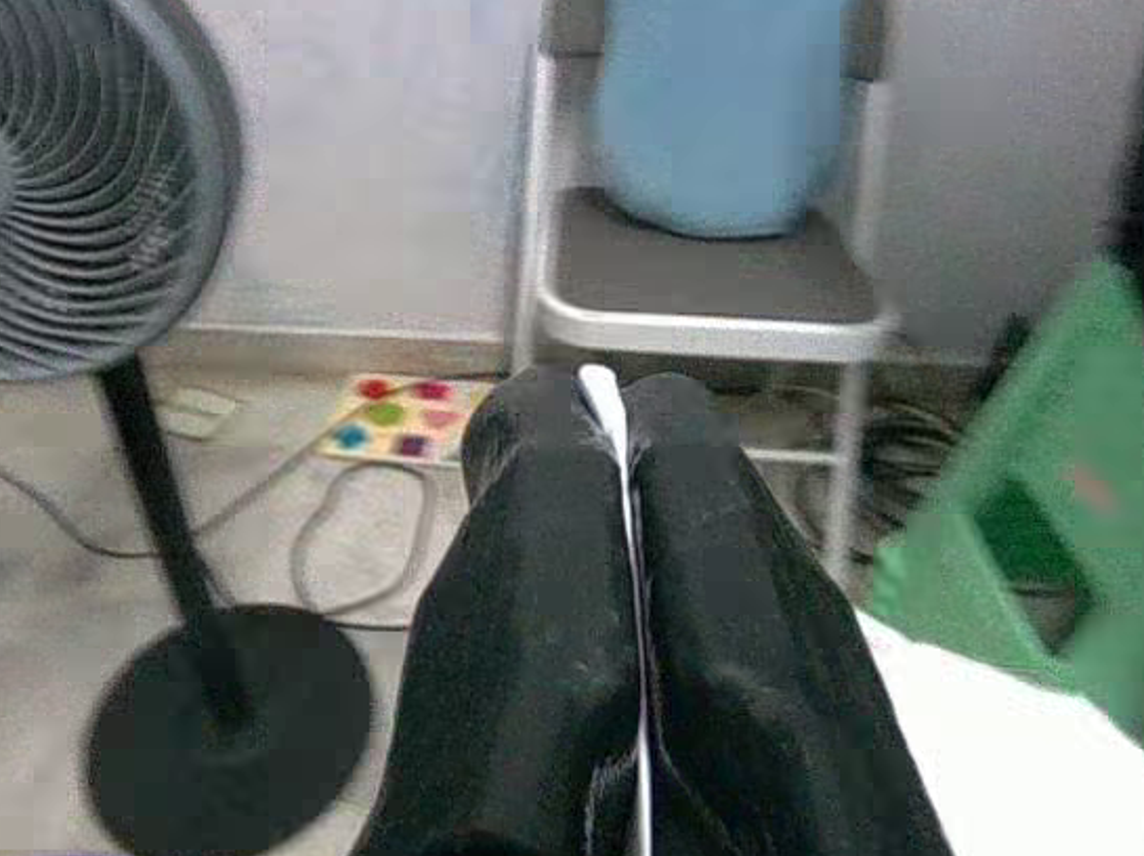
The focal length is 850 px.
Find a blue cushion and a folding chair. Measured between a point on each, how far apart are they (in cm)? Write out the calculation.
Blue cushion: at (731, 47), depth: about 90.0 cm
Folding chair: at (706, 286), depth: about 85.4 cm
Offset across the image: about 26.2 cm
Depth offset = 90.0 - 85.4 = 4.6 cm
Distance = sqrt(offset across the image^2 + depth offset^2) = sqrt(26.2^2 + 4.6^2) = 26.6 cm
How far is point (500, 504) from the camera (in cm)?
6.9
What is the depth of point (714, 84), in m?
0.91
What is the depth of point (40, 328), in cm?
46.4
